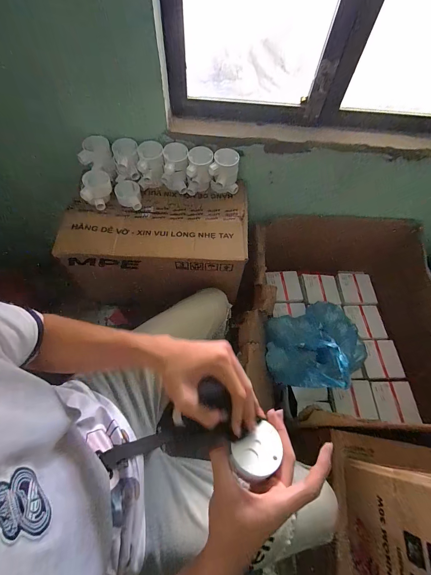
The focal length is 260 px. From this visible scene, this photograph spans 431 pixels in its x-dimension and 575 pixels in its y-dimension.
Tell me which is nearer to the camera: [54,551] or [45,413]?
[54,551]

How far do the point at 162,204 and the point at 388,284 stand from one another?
800mm

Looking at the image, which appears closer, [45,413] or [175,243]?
[45,413]

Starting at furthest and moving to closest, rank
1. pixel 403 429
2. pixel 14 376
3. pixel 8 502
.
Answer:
pixel 403 429 → pixel 14 376 → pixel 8 502

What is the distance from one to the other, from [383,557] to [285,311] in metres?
0.598

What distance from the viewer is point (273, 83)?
103.1 cm

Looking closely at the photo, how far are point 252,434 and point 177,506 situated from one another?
24.2 centimetres

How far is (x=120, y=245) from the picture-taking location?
25.60 inches

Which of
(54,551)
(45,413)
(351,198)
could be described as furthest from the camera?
(351,198)

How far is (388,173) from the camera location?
0.761m

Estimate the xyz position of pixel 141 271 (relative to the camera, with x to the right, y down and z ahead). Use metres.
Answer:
(-0.194, -0.041, 0.693)

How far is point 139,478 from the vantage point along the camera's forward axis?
44.7 cm

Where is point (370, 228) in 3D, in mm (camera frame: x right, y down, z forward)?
(530, -201, 901)

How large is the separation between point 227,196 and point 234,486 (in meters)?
0.671

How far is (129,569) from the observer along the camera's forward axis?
0.398 m

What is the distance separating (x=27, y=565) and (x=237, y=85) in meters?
1.334

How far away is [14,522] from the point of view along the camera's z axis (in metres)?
0.207

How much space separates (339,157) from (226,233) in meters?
0.390

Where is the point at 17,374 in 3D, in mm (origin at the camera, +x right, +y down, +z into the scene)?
(-214, 94, 285)

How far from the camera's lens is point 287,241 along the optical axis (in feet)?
3.066

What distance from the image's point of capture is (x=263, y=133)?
2.294 ft

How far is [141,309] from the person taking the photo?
2.460ft

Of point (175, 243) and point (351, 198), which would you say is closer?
point (175, 243)
